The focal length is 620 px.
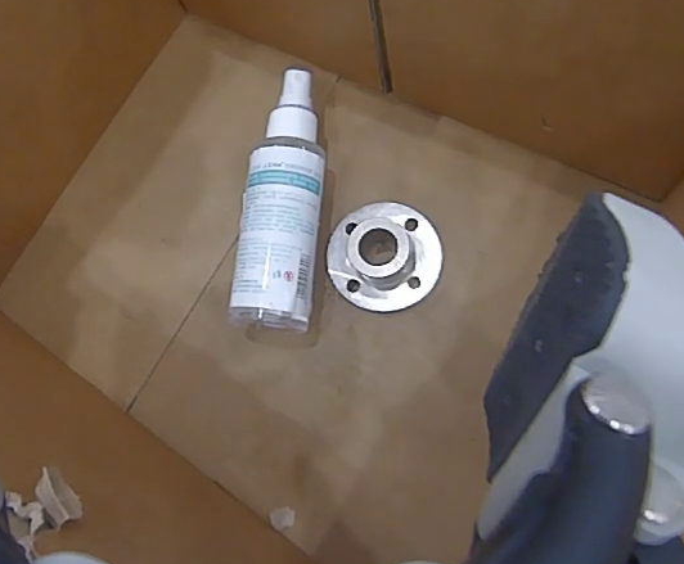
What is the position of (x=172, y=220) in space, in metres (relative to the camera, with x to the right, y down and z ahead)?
(-0.099, -0.034, 0.341)

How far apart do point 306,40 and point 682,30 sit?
190 millimetres

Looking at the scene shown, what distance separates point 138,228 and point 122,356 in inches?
2.85

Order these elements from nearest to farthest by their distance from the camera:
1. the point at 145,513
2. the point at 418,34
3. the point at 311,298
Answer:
the point at 145,513, the point at 418,34, the point at 311,298

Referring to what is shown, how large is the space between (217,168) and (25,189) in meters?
0.109

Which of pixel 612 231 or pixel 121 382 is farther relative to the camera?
pixel 121 382

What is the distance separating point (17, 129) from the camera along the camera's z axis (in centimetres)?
29.6

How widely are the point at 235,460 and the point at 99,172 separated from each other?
18.4 centimetres

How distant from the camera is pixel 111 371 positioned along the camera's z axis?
12.92 inches

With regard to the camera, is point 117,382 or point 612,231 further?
point 117,382

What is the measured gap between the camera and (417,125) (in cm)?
33.1

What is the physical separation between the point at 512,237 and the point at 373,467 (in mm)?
127

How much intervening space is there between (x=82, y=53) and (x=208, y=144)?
0.281 ft

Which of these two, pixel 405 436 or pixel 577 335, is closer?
pixel 577 335

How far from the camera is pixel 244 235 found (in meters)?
0.301

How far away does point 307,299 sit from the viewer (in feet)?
0.984

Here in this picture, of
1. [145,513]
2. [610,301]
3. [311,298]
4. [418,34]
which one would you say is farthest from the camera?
[311,298]

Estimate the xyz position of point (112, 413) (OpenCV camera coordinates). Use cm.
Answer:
(-11.8, 6.7, 30.6)

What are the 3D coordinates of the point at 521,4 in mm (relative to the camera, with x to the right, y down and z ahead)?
(62, -98, 216)

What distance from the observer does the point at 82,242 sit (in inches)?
13.58

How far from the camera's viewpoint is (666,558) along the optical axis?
0.087 metres

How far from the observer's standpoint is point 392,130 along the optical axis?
1.093 feet

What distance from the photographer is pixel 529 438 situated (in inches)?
3.51
